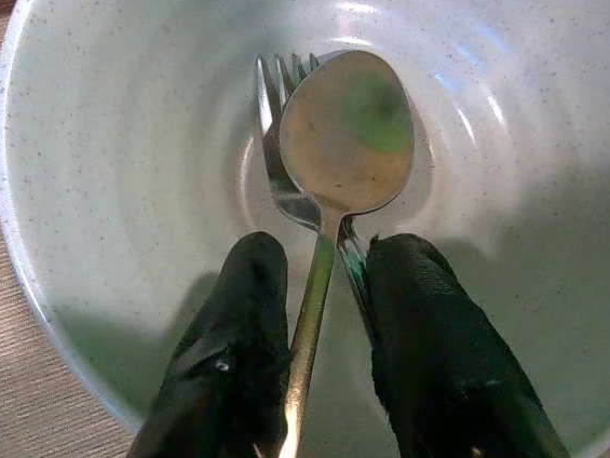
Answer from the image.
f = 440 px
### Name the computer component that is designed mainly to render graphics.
The graphics processing unit (GPU)

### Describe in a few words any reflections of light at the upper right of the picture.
Bright glare on a glossy surface

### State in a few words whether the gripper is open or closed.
Partly open

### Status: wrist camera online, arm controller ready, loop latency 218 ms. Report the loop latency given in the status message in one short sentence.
The loop latency is 218 ms.

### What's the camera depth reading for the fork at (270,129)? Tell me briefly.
Seen from the camera, the fork at (270,129) lies at a depth of 12.8 cm.

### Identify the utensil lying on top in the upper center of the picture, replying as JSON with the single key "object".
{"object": "spoon"}

